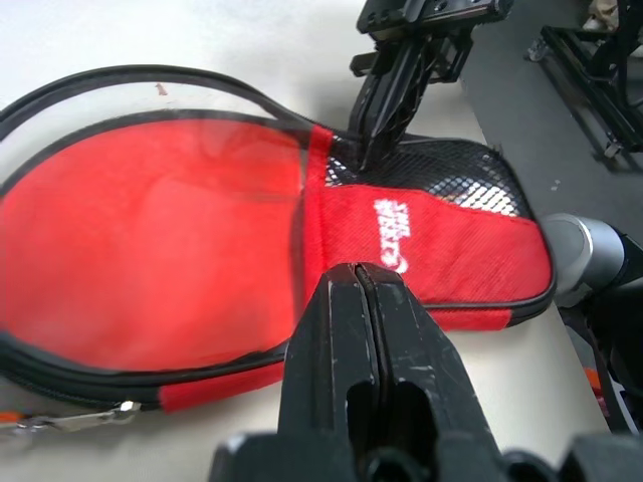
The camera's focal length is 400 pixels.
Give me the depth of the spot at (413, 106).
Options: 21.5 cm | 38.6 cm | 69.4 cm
21.5 cm
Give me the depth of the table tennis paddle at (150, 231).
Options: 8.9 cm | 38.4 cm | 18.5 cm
18.5 cm
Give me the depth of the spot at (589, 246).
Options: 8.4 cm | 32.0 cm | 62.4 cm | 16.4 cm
32.0 cm
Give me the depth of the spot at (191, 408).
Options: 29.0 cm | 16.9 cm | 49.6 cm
16.9 cm
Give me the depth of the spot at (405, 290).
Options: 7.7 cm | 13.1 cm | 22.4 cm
7.7 cm
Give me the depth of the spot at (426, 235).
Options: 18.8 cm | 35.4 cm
18.8 cm
